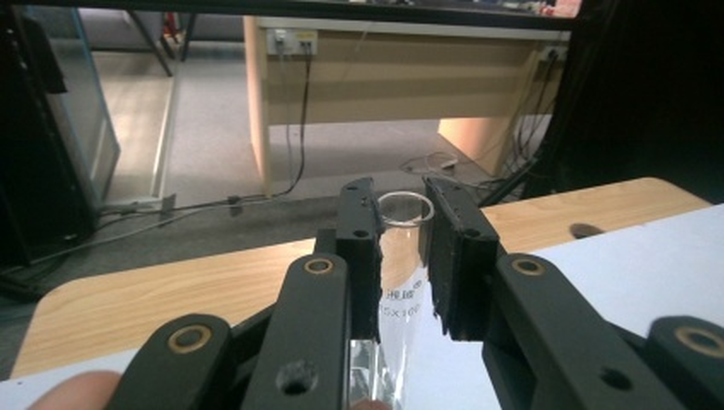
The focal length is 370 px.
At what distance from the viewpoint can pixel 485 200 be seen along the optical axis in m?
1.51

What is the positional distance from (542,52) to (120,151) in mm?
2054

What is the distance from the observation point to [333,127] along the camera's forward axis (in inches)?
90.76

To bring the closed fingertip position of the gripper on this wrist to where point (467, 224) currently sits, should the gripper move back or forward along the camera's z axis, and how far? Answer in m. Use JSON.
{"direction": "back", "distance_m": 0.028}

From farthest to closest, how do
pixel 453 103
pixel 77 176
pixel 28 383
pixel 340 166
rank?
1. pixel 340 166
2. pixel 453 103
3. pixel 77 176
4. pixel 28 383

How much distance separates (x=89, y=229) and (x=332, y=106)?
0.98 m

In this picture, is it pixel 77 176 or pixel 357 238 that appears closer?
pixel 357 238

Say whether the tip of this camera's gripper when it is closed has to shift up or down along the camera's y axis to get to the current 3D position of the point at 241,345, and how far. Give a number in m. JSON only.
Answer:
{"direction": "down", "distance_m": 0.024}

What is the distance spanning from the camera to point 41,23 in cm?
108.3

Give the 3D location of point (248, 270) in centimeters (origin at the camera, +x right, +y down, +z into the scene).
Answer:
(-10.5, 6.1, 34.3)

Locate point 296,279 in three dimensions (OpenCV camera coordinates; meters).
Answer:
(-0.012, 0.014, 0.070)

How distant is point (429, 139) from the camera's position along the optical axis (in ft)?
7.48

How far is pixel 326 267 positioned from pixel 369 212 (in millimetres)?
22

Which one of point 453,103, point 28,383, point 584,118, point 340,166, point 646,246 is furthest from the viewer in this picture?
point 340,166

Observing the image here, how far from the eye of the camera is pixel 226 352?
0.06 metres

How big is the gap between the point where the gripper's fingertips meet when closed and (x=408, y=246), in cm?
1.8

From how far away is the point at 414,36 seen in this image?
4.649 feet

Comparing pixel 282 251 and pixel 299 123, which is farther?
pixel 299 123

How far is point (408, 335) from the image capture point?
0.359ft

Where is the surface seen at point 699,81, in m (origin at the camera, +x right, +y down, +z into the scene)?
(0.955, -0.350, 1.041)

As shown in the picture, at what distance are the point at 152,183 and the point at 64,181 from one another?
475mm

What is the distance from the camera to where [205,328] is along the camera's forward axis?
0.06m

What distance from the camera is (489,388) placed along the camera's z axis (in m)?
0.24

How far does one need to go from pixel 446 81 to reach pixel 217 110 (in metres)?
1.58

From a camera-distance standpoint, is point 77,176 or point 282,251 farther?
point 77,176

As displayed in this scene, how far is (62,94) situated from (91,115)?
269 millimetres

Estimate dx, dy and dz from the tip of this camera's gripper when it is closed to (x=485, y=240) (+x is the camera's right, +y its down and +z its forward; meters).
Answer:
(0.016, 0.005, -0.033)
